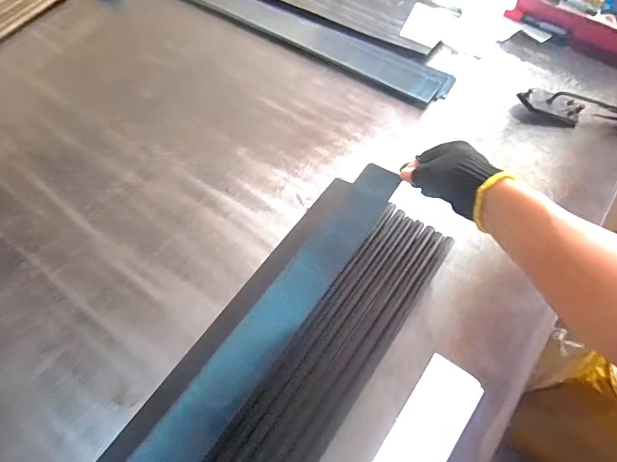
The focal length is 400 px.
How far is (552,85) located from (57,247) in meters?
0.920

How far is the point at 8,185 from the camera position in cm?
63.5

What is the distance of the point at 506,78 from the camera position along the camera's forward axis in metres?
0.807

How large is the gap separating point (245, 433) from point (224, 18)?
81.1 cm

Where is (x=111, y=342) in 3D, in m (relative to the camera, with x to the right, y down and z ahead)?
(-0.278, 0.158, 0.527)

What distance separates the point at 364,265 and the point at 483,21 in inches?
24.58

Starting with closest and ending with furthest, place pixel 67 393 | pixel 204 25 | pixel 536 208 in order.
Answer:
pixel 536 208 → pixel 67 393 → pixel 204 25

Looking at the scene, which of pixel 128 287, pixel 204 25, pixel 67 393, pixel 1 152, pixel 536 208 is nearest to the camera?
pixel 536 208

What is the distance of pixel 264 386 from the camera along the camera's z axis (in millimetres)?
487

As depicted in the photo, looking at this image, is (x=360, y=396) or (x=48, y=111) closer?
(x=360, y=396)

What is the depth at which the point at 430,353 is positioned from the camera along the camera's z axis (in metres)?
0.551

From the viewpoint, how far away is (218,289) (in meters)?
0.572

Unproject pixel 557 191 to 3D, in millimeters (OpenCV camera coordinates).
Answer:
(402, -63, 691)

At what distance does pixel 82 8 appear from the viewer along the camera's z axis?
0.851 m

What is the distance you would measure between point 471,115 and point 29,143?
81.0 centimetres

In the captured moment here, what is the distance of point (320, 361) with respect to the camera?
1.709 feet

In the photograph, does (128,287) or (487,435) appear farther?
(128,287)

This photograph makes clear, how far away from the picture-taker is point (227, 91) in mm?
772

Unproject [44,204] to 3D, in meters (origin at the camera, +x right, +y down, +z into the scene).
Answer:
(-0.438, -0.043, 0.619)

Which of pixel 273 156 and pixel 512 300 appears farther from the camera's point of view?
pixel 273 156

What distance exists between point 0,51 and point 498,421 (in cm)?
108.9

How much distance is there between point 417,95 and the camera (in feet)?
2.516
